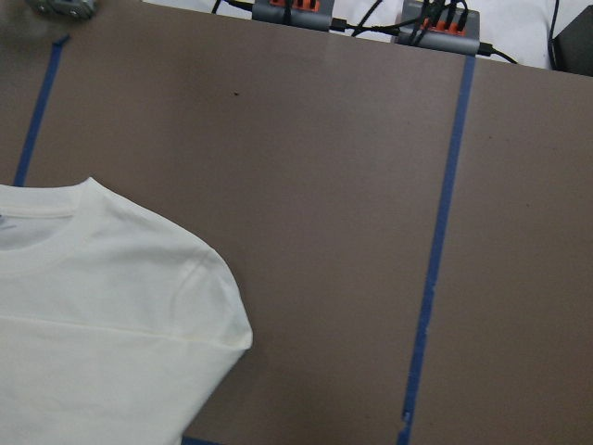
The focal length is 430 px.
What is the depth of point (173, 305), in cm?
39.0
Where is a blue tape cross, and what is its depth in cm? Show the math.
Location: (56, 46)
Endpoints: (16, 186), (61, 38)
Size in pixels = √((61 − 16)² + (186 − 38)²) = 155 px
Actual size ≈ 15.3 cm
Depth = focal length × actual size / size in pixels = 430 × 15.3 / 155 = 42.4 cm
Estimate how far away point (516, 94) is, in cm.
41.0
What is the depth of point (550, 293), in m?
0.385
